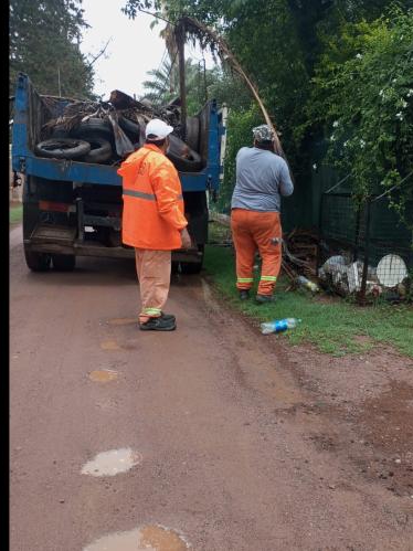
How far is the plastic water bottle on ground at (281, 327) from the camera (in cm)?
568.6
